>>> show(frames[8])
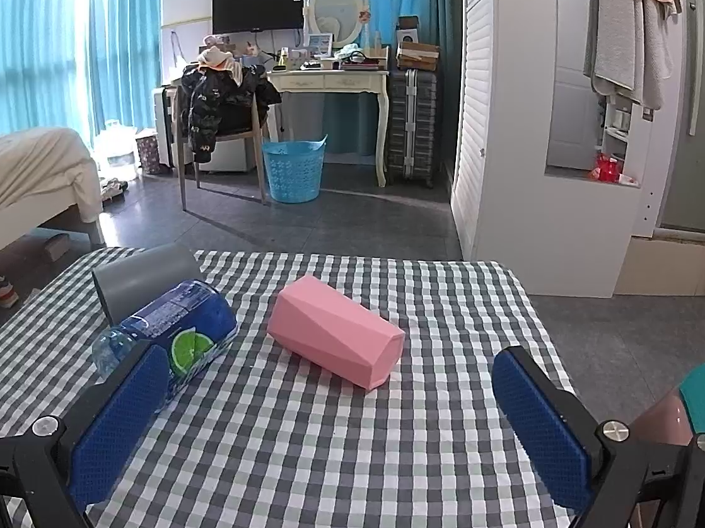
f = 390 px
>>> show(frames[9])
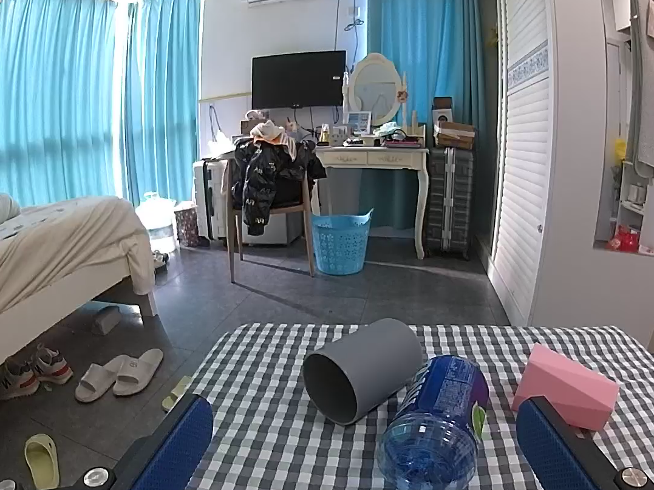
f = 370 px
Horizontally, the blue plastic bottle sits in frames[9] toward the right.
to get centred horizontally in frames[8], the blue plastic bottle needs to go right.
